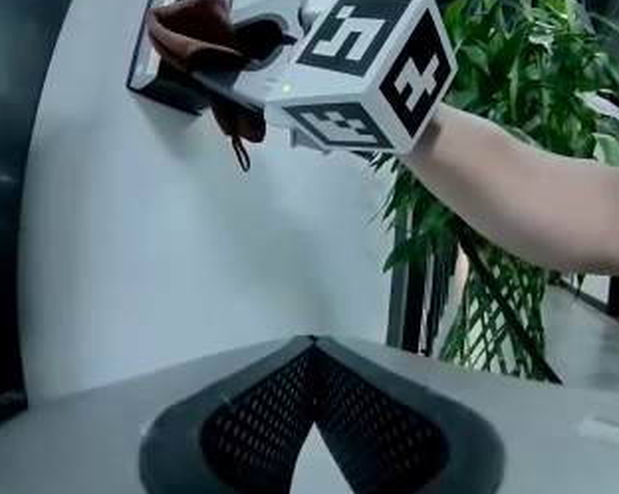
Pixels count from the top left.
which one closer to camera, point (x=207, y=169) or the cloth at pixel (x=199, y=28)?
The cloth at pixel (x=199, y=28)
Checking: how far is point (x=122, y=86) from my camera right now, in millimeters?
215 mm
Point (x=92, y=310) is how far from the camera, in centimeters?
22.2 cm
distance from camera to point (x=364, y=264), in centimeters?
78.2 cm
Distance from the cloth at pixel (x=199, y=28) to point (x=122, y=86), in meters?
0.096 m
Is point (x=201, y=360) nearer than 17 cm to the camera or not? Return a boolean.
False
